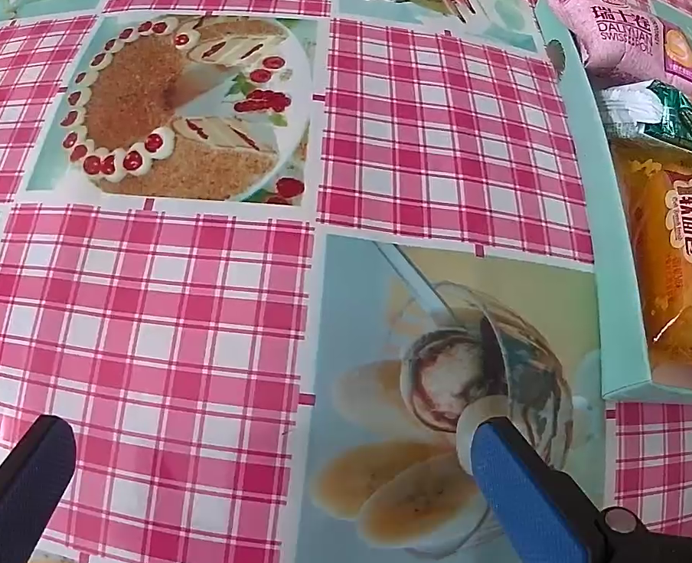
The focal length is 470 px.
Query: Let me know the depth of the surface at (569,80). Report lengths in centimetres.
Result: 20.2 cm
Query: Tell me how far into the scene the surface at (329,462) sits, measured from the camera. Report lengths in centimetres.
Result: 14.0 cm
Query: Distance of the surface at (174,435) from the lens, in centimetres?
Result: 13.6 cm
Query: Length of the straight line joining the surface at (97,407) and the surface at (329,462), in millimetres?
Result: 78 mm
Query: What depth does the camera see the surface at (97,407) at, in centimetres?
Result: 13.5 cm
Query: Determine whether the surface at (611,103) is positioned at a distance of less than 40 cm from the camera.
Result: Yes
